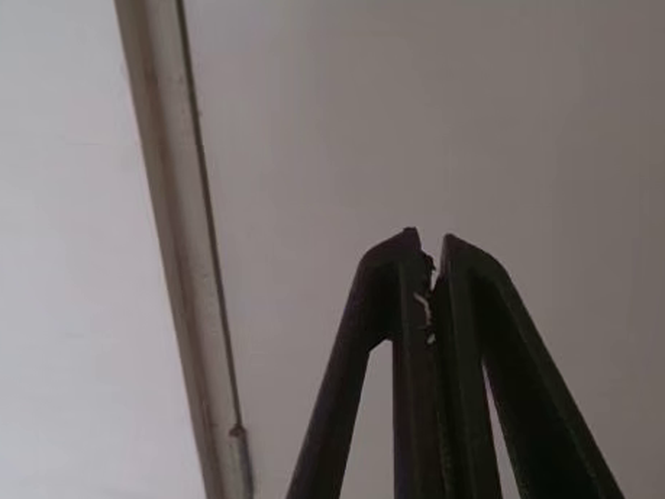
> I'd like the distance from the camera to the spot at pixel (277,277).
Approximately 76.2 cm.
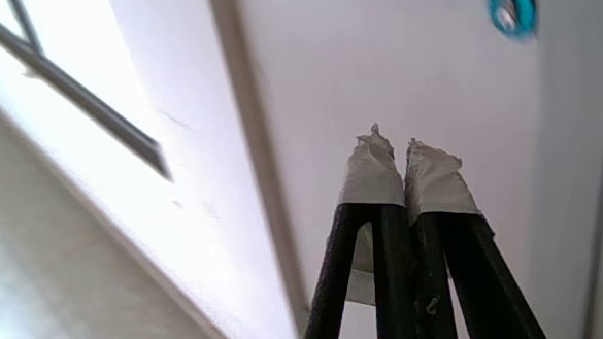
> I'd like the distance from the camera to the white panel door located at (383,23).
Approximately 66.1 cm.
